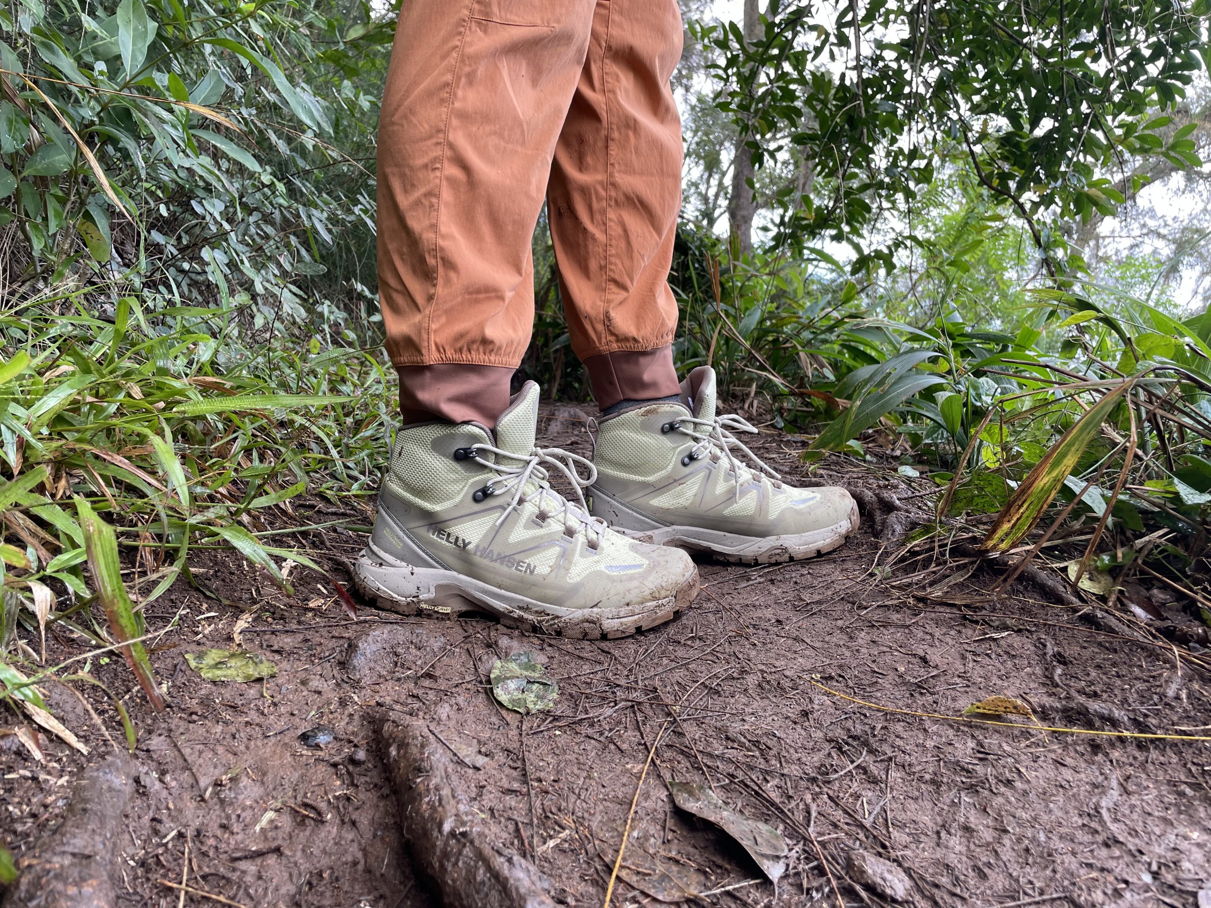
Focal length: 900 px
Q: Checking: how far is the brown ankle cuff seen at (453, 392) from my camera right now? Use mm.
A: Roughly 699 mm.
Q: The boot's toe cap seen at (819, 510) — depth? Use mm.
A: Close to 921 mm.
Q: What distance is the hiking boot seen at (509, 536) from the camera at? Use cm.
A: It's roughly 73.8 cm from the lens.
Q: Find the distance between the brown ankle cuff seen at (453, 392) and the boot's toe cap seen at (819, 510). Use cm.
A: About 41.8 cm.
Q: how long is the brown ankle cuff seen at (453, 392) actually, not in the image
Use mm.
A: Roughly 85 mm.
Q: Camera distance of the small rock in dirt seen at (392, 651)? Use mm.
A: The small rock in dirt seen at (392, 651) sits about 658 mm away.
